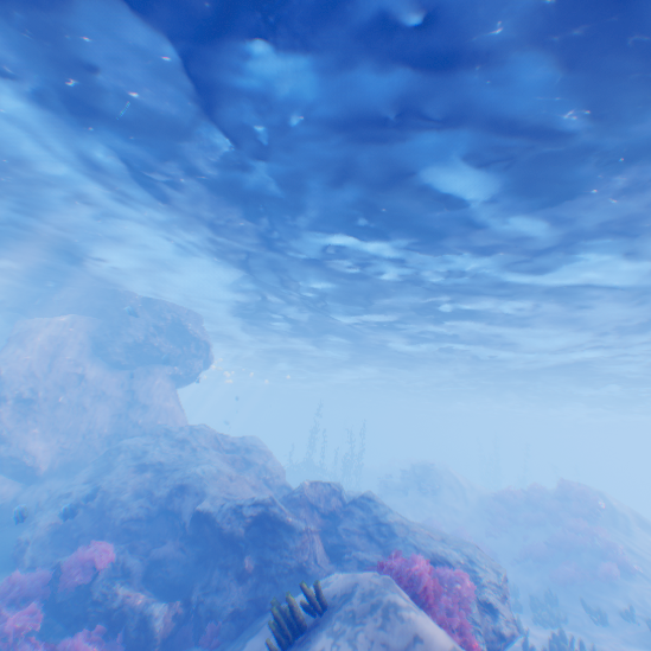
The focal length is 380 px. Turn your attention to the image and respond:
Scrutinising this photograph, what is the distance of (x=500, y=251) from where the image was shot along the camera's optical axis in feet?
43.9

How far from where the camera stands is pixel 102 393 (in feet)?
68.4

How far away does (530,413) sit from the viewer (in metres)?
62.2

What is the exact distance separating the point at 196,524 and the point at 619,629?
17.2 metres

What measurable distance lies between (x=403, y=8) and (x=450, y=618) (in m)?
11.7

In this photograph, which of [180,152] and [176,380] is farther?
[176,380]

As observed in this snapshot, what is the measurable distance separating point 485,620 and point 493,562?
2261mm

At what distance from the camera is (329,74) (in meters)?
7.54

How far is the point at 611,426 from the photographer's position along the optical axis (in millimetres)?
67888

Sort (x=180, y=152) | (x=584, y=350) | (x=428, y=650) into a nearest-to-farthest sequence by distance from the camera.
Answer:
1. (x=428, y=650)
2. (x=180, y=152)
3. (x=584, y=350)

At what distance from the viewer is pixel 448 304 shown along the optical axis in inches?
747

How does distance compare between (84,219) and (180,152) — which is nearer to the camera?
(180,152)

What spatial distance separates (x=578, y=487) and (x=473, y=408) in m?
42.1

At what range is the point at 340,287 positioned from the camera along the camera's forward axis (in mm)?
18597

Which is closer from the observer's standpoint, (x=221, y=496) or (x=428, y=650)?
(x=428, y=650)

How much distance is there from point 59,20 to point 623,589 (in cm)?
2754

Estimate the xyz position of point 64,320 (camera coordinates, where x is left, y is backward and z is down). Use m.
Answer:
(14.22, -21.37, -0.31)

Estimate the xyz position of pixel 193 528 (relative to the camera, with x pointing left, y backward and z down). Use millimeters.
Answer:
(3933, -11761, 6079)

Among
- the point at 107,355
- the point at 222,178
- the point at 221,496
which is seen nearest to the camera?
the point at 222,178

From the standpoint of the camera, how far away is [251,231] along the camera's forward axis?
14.3m

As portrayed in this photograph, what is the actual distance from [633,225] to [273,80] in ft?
36.1

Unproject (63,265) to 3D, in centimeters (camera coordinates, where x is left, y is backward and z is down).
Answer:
(1362, -2030, -320)

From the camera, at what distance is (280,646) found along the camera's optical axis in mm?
6511
